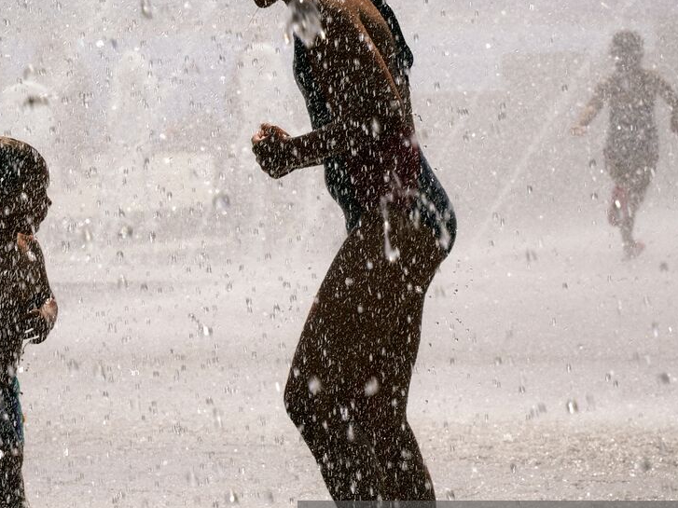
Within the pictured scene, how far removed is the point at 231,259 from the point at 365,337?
27.2m

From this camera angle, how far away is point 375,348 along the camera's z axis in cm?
606

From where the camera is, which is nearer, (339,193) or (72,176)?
(339,193)

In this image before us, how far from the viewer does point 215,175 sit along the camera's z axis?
38.7 m

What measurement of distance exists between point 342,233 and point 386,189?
3016 cm

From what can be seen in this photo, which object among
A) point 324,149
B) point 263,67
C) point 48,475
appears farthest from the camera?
point 263,67

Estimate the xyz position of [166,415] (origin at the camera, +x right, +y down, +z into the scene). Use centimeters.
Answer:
(-77, 72, 1378)

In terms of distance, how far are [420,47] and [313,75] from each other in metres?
30.1

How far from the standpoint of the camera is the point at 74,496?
404 inches

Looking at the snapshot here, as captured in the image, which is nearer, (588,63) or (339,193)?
(339,193)

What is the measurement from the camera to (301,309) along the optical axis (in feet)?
76.2

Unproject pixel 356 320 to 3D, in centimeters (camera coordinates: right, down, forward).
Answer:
(3, 13, 602)

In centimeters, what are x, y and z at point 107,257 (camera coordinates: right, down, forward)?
(-258, 4, 3459)

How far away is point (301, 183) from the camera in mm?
40658

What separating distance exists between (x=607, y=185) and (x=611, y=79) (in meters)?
17.7

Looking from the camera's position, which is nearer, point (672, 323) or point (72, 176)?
point (672, 323)

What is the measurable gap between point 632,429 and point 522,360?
454cm

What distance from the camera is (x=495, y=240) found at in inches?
1386

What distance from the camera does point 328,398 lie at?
604cm

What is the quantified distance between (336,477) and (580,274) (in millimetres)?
18047

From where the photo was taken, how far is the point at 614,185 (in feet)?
79.1

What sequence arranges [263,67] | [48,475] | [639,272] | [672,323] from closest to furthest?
[48,475]
[672,323]
[639,272]
[263,67]

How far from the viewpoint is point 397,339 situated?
610 centimetres
